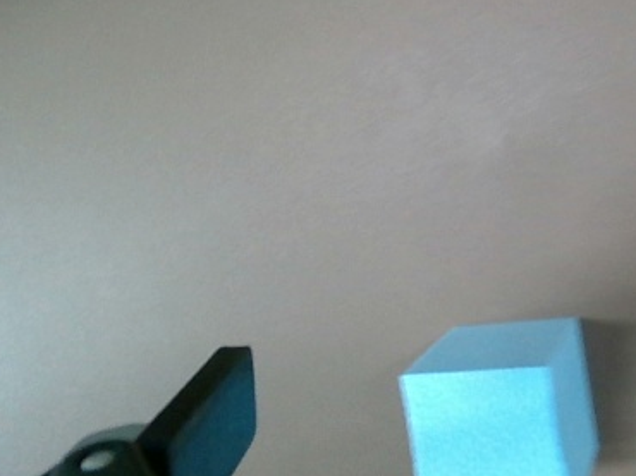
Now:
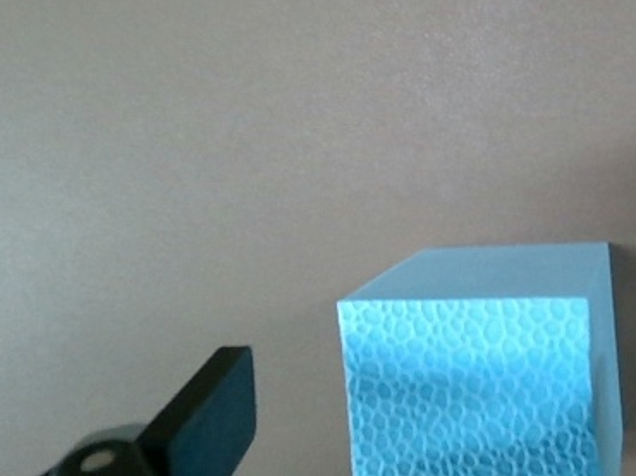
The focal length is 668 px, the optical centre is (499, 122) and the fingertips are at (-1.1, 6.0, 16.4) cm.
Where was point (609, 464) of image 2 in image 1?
out of view
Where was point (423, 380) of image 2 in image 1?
[458, 422]
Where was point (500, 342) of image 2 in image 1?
[502, 396]
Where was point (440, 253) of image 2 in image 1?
[464, 331]
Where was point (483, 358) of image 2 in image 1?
[493, 406]
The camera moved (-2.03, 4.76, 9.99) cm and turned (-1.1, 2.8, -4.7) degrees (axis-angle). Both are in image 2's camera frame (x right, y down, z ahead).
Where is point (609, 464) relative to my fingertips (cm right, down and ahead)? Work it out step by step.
In image 1: out of view, so can't triangulate
Depth by eye ~ 16.3 cm
Right of the camera = (x - centre x) * depth / focal length = (609 - 499) * 16.3 / 668 = 2.7 cm
Down from the camera = (y - centre y) * depth / focal length = (464 - 122) * 16.3 / 668 = 8.3 cm
Offset = (right, down, depth) - fingertips = (2.7, 8.3, 16.3) - (-1.1, 6.0, 16.4) = (3.8, 2.3, -0.1) cm
If I closed now, would that point be between the fingertips? no
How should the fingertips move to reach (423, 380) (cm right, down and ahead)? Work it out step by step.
In image 1: (458, 422)
Lens distortion: small, but there's too little parallax to triangulate reliably
Depth by eye ~ 15.2 cm
Right of the camera = (x - centre x) * depth / focal length = (423 - 499) * 15.2 / 668 = -1.7 cm
Down from the camera = (y - centre y) * depth / focal length = (380 - 122) * 15.2 / 668 = 5.9 cm
Offset = (right, down, depth) - fingertips = (-1.7, 5.9, 15.2) - (-1.1, 6.0, 16.4) = (-0.6, -0.1, -1.2) cm
If I closed now, would that point be between the fingertips? yes
